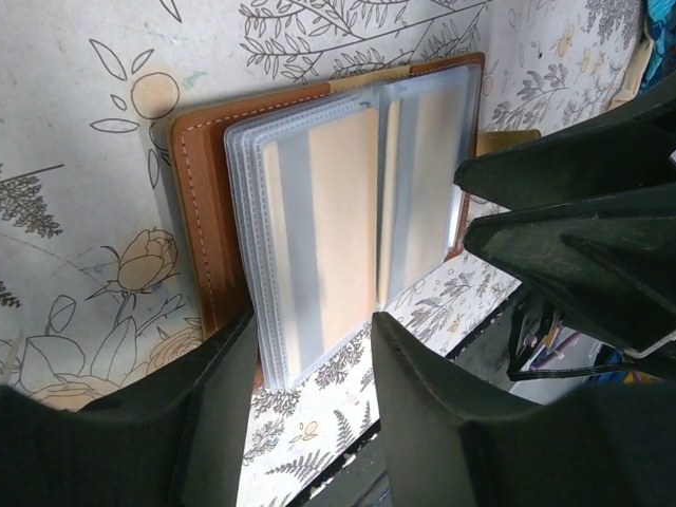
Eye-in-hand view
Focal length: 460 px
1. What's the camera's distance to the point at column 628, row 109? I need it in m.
0.196 metres
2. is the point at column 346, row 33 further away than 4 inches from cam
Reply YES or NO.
YES
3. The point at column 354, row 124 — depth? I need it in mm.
149 millimetres
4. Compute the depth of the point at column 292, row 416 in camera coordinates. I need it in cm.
20.0 centimetres
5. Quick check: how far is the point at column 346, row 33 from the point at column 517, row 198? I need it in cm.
11.6 centimetres
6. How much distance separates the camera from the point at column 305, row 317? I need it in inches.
6.3 inches
